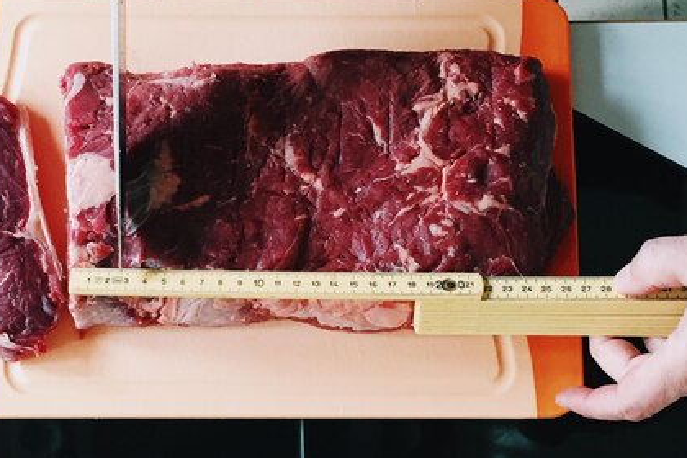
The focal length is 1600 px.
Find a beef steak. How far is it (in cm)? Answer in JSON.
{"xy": [316, 174], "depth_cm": 85.7}
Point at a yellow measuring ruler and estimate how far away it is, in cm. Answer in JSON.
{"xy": [417, 288], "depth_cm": 82.2}
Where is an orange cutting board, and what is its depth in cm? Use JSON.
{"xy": [254, 349], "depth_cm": 87.7}
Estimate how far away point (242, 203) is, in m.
0.85
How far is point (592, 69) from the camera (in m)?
0.92
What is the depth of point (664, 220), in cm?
92.6
